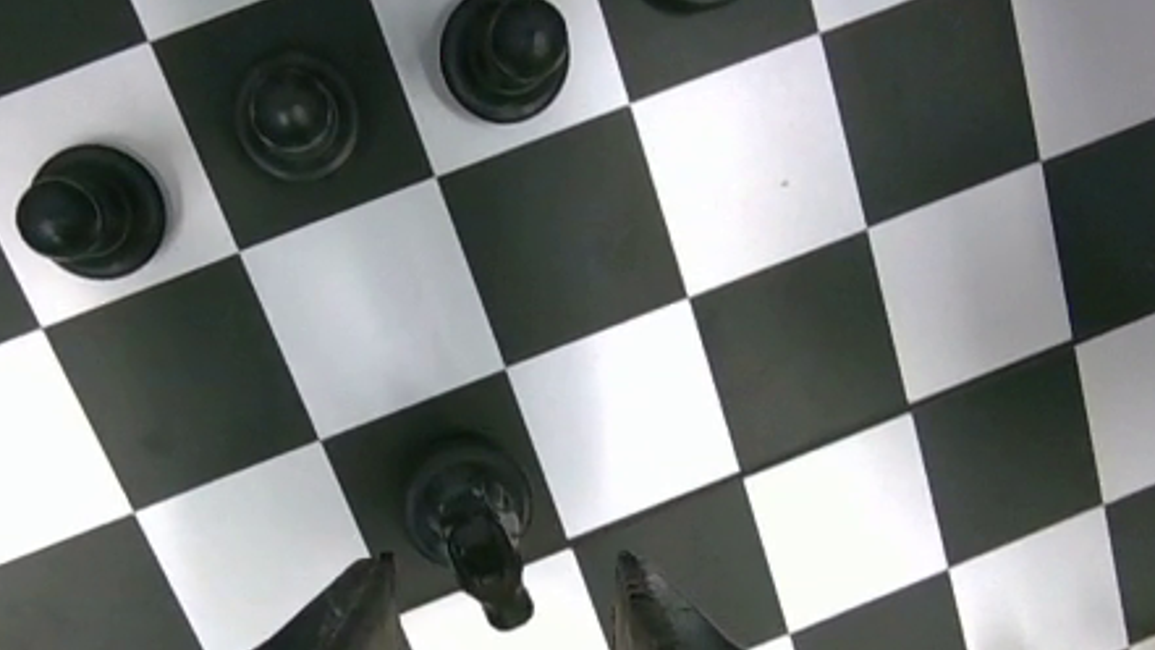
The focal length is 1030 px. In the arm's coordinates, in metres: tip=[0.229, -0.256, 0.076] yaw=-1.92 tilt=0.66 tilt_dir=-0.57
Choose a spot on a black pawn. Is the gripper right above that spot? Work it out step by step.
Black pawn: pixel (501, 38)
Spot straight below the gripper: (499, 578)
Offset right in the picture ~ 0.002 m
Offset up in the picture ~ 0.077 m
Picture right, in the arm's axes = (cos(yaw), sin(yaw)) = (cos(-1.92), sin(-1.92)) = (-0.342, -0.940)
Picture up, in the arm's axes = (-sin(yaw), cos(yaw)) = (0.940, -0.342)
Move = offset right * picture right + offset up * picture up = 0.002 * (-0.342, -0.940) + 0.077 * (0.940, -0.342) = (0.072, -0.028) m
Target = tip + move = (0.229, -0.256) + (0.072, -0.028) = (0.301, -0.284) m
Distance to move = sqrt(0.072**2 + (-0.028)**2) = 0.077 m
Lined up (within 0.02 m)? 0.077 >= 0.02, so no
